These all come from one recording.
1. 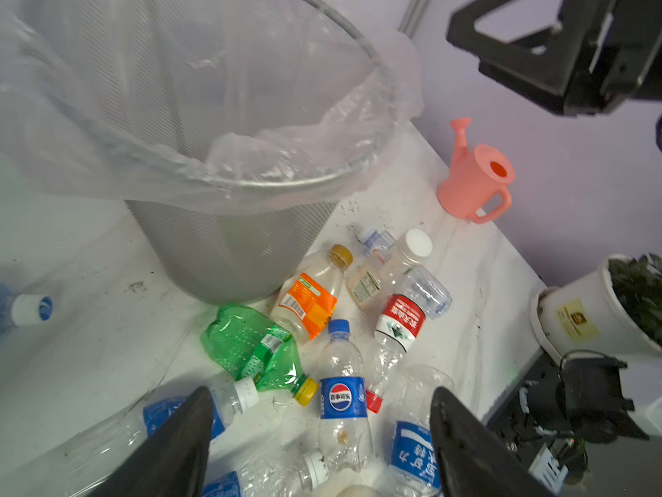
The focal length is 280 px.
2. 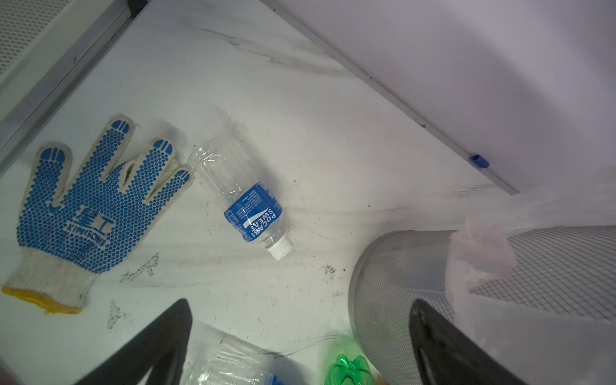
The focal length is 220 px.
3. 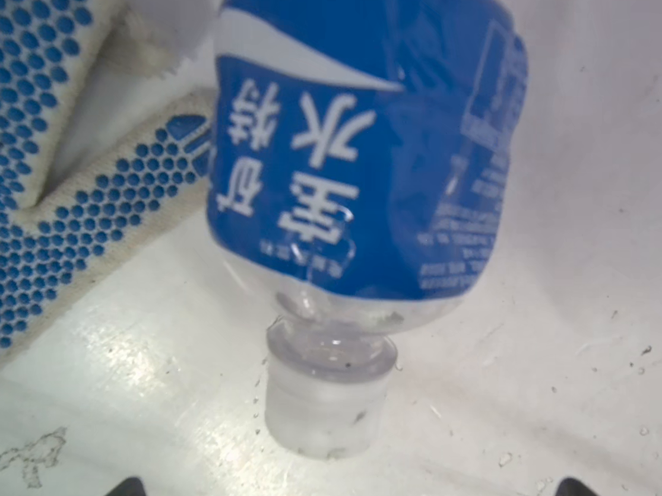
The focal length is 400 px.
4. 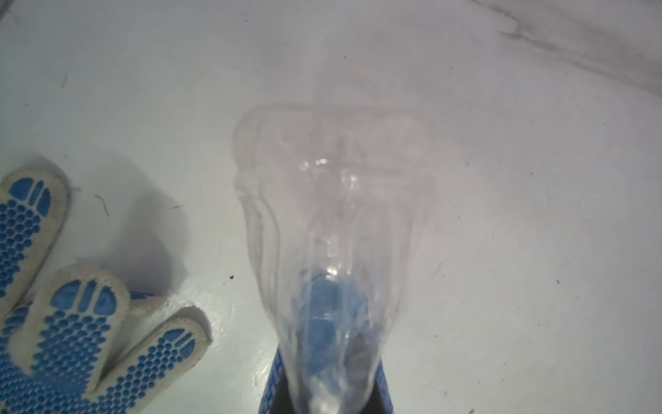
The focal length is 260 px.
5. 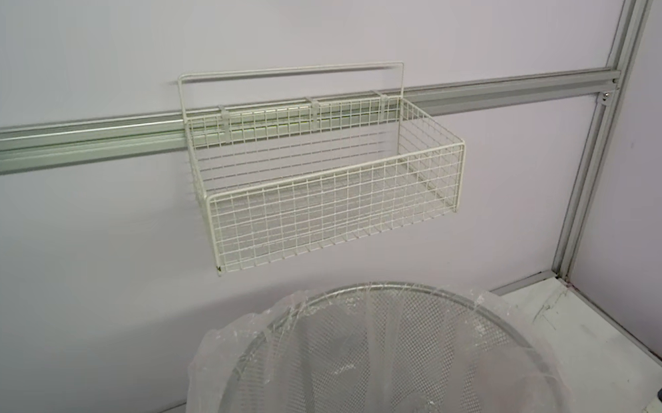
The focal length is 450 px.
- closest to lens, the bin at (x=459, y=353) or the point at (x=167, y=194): the bin at (x=459, y=353)
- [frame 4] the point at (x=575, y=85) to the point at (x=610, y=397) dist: 16.5 centimetres
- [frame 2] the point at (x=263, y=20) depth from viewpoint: 35.7 centimetres
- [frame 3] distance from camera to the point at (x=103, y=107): 11.7 centimetres
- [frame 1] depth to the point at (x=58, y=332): 32.1 centimetres
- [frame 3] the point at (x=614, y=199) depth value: 12.4 centimetres
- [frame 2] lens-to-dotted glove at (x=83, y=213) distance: 25.6 centimetres
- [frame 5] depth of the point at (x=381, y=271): 73.7 centimetres
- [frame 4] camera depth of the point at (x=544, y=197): 13.3 centimetres
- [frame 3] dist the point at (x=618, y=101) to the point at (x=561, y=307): 6.2 centimetres
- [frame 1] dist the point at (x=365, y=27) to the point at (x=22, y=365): 49.4 centimetres
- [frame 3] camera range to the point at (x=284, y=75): 7.2 centimetres
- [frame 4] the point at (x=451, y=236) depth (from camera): 13.4 centimetres
